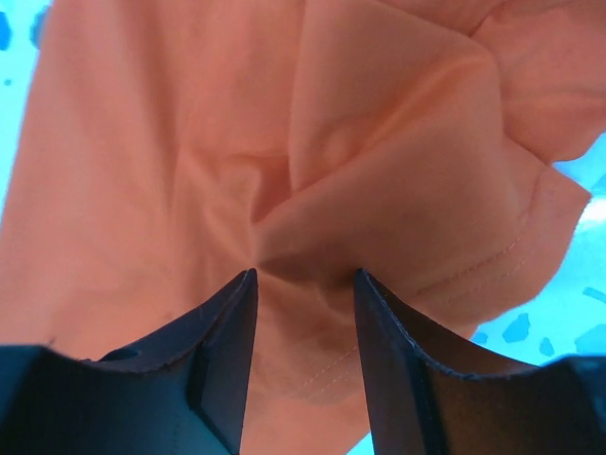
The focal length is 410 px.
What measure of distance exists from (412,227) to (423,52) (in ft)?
0.180

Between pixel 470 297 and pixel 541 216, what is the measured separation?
37 millimetres

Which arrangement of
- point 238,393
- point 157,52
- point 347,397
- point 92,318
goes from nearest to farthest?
point 238,393
point 157,52
point 347,397
point 92,318

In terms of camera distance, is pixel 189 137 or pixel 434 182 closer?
pixel 434 182

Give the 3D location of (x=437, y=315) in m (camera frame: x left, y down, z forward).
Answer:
(-0.050, 0.033, 0.149)

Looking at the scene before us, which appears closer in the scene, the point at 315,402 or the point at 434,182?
the point at 434,182

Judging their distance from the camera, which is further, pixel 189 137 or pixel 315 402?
pixel 315 402

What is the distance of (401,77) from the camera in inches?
4.92

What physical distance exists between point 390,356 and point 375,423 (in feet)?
0.103

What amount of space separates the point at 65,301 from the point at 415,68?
0.194 meters

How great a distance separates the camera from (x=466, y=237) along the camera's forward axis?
0.135 m

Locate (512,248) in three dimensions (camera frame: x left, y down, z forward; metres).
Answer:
(-0.071, 0.007, 0.135)

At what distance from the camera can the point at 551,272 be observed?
0.444 feet

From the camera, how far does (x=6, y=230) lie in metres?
0.198

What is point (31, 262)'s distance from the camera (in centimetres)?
20.1

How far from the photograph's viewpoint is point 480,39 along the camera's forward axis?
0.393 feet

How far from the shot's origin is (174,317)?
0.181m

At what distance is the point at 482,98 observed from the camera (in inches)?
4.70

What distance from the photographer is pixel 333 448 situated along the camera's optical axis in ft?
0.627

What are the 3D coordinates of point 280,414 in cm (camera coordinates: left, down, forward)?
(1.1, 9.1, 19.5)

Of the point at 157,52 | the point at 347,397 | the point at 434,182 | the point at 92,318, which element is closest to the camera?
the point at 434,182

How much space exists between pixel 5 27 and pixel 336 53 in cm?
14.7

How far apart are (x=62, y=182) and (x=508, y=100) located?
18.2 cm
